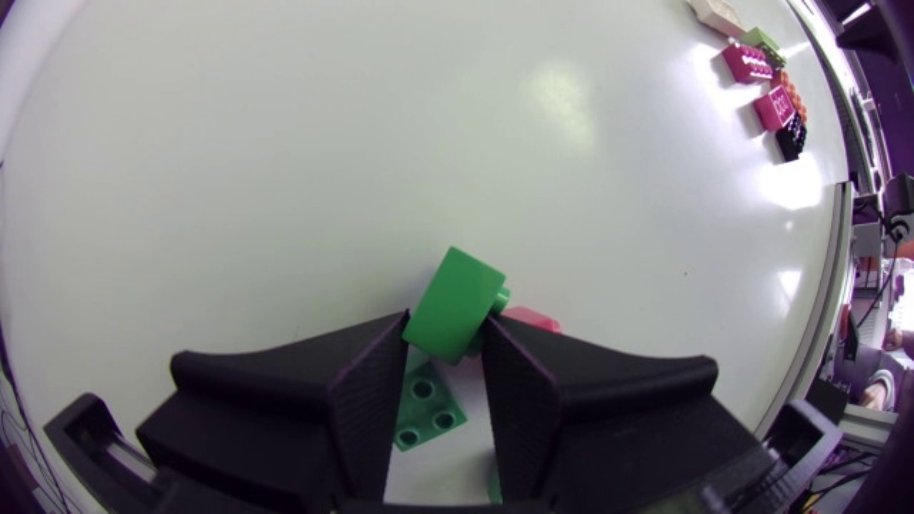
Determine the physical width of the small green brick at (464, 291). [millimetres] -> 19 mm
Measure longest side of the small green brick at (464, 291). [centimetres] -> 3.1 cm
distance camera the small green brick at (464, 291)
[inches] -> 3.8 in
